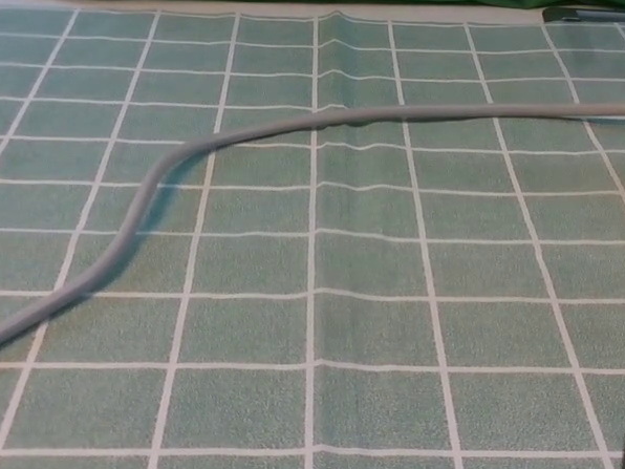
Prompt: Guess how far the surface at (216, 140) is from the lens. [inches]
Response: 20.6

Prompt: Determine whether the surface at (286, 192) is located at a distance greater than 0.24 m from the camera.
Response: yes

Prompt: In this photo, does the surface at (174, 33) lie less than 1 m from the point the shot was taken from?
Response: yes

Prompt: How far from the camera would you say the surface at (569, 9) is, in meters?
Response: 0.708

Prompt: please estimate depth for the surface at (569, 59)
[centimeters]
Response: 63.2

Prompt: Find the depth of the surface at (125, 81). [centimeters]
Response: 59.1

